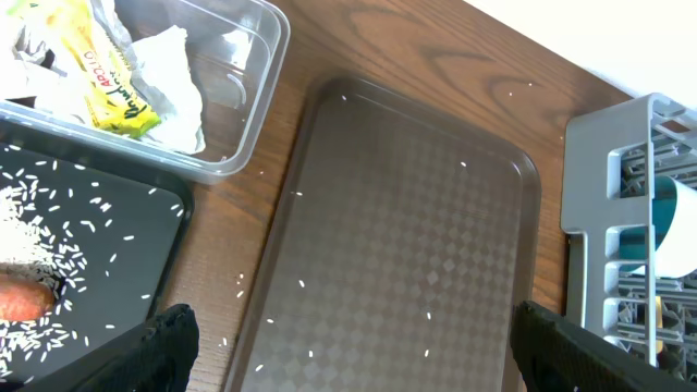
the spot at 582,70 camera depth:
0.52 m
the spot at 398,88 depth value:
0.40 m
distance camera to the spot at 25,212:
0.26 m
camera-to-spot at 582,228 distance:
0.42 m
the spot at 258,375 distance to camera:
0.30 m
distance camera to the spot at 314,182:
0.34 m
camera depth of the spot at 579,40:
0.48 m
